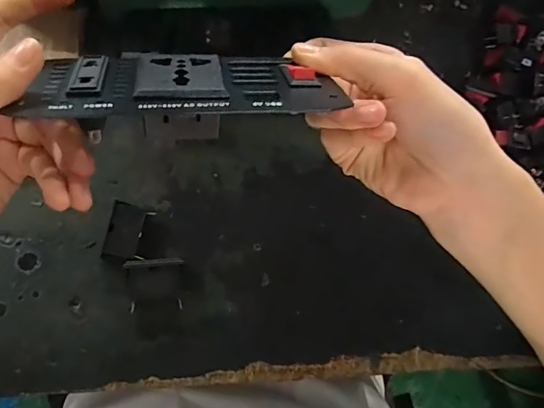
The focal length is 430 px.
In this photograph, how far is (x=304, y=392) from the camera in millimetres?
379

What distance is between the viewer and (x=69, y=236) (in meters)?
0.26

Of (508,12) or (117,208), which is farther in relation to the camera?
(508,12)

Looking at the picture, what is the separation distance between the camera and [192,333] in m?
0.26

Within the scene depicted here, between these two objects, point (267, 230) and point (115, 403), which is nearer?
point (267, 230)

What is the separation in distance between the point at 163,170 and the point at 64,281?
92 millimetres

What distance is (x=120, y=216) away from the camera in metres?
0.25

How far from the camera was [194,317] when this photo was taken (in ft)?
0.85

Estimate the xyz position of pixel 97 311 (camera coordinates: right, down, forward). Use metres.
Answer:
(-0.107, 0.064, 0.253)

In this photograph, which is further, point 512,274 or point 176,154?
point 176,154

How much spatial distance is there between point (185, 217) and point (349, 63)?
0.14 meters

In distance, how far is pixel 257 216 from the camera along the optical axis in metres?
0.28

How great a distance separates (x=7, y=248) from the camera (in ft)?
0.82

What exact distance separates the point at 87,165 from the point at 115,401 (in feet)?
0.87

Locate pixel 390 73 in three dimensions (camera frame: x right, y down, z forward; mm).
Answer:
(51, -60, 198)

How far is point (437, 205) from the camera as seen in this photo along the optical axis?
8.68 inches

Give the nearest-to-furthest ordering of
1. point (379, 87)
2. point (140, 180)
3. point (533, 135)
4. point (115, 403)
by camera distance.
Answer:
point (379, 87)
point (140, 180)
point (533, 135)
point (115, 403)

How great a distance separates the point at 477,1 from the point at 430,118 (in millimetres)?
186

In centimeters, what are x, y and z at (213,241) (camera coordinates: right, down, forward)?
(-3.9, 2.3, 27.3)

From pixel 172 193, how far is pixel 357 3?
185mm

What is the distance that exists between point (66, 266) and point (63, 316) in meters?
0.03

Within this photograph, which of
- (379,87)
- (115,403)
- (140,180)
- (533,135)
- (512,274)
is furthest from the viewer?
(115,403)

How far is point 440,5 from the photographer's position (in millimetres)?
326
